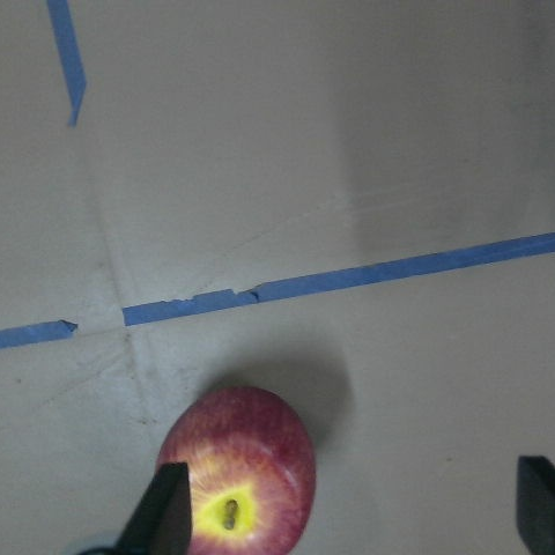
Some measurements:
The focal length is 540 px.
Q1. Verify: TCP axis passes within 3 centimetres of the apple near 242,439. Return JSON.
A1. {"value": false}

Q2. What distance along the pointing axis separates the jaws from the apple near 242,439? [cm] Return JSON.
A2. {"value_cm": 6.8}

